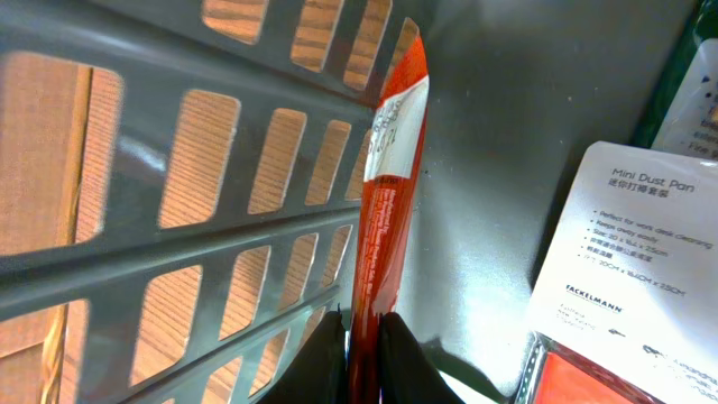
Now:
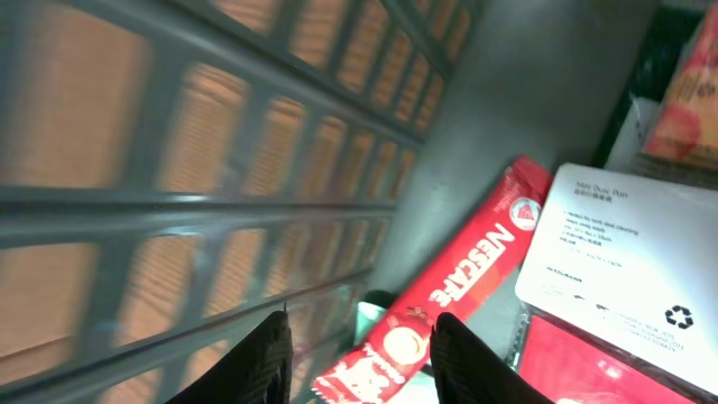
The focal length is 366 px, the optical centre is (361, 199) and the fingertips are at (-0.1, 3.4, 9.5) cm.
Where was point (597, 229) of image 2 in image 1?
[645, 238]
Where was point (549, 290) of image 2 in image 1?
[572, 319]
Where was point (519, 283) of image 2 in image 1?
[532, 307]
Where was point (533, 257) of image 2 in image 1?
[549, 273]
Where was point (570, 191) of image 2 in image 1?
[603, 182]
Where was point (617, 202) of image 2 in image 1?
[677, 198]
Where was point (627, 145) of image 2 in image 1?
[689, 110]
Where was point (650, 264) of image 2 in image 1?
out of view
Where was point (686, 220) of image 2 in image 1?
out of view
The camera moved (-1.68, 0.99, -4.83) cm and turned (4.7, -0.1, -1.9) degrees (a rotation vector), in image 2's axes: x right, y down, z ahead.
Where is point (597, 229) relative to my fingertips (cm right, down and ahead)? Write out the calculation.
Same point in image 1: (645, 238)
Lens distortion: small
Corrected for the turn = (645, 238) rotated by (-4.7, 0.1, 1.9) degrees = (648, 278)
Disparity in x = 648 - 597 = 51 px
Pixels from centre = 648 - 361 = 287 px
Depth = (focal length * move right - pixels from centre * move ahead) / disparity = (366 * (-1.68) - 287 * (-4.83)) / 51 = (-614.88 - (-1386.21)) / 51 = 771.33 / 51 = 15.1 cm
Right of the camera = (x - centre x) * depth / focal length = (597 - 361) * 15.1 / 366 = 9.7 cm
Down from the camera = (y - centre y) * depth / focal length = (229 - 199) * 15.1 / 366 = 1.2 cm
Offset = (right, down, depth) - fingertips = (9.7, 1.2, 15.1) - (-0.1, 3.4, 9.5) = (9.8, -2.2, 5.6) cm
Between the fingers? no
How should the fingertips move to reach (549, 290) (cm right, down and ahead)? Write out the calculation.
Same point in image 1: (572, 319)
Lens distortion: small
Corrected for the turn = (572, 319) rotated by (-4.7, 0.1, 1.9) degrees = (575, 361)
Disparity in y = 361 - 290 = 71 px
Pixels from centre = 361 - 199 = 162 px
Depth = (focal length * move down - pixels from centre * move ahead) / disparity = (366 * 0.99 - 162 * (-4.83)) / 71 = (362.34 - (-782.46)) / 71 = 1144.8 / 71 = 16.1 cm
Right of the camera = (x - centre x) * depth / focal length = (549 - 361) * 16.1 / 366 = 8.3 cm
Down from the camera = (y - centre y) * depth / focal length = (290 - 199) * 16.1 / 366 = 4.0 cm
Offset = (right, down, depth) - fingertips = (8.3, 4.0, 16.1) - (-0.1, 3.4, 9.5) = (8.4, 0.6, 6.6) cm
Between the fingers? no
